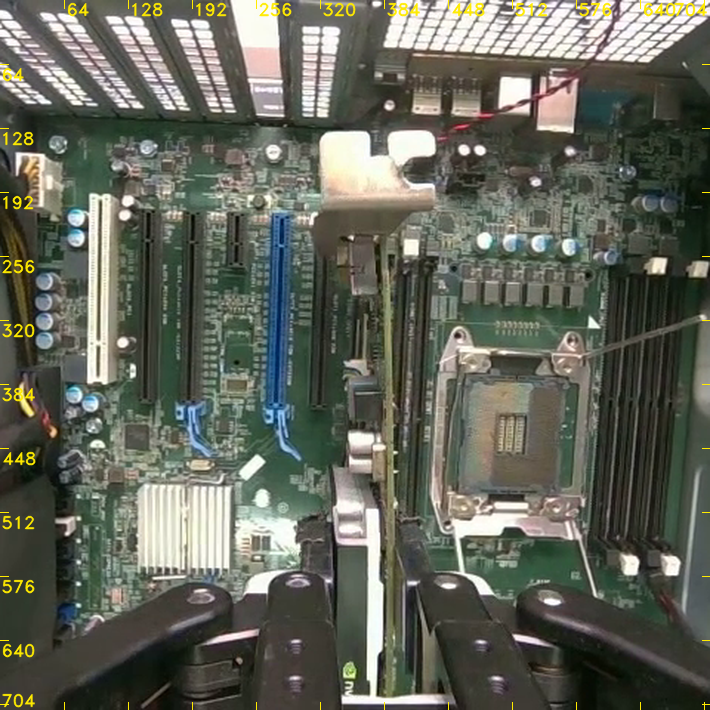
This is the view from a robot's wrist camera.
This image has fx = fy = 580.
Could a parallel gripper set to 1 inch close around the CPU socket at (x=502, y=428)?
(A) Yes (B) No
B
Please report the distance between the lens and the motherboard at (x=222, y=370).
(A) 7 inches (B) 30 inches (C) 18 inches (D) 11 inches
D
